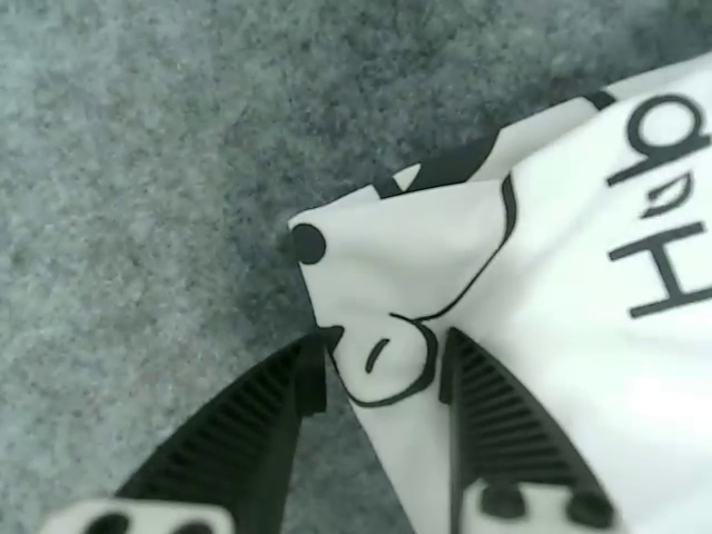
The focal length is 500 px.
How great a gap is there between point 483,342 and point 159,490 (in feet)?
0.235

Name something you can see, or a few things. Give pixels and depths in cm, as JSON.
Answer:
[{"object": "white shirt", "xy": [534, 244], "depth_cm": 10.6}]

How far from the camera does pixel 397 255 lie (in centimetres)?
11.2

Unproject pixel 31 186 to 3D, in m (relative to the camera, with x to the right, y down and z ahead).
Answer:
(-0.079, -0.020, 0.123)

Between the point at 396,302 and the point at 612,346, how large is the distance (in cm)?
4.7

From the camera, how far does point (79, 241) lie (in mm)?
125

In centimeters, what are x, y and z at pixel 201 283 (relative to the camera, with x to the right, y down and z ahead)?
(-3.8, 0.4, 12.6)

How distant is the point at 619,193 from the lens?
0.330ft

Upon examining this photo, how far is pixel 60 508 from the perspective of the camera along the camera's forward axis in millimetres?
135

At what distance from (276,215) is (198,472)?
0.203 feet

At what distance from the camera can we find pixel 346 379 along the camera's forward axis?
0.122m

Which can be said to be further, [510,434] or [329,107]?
[329,107]

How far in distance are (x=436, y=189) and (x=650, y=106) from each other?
0.043 metres

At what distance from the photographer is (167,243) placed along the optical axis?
0.124 meters

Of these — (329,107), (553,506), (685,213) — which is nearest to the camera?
(553,506)

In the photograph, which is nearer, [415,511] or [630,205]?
[630,205]

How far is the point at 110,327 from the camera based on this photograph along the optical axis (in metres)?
0.128

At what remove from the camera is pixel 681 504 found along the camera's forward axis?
10.9 cm
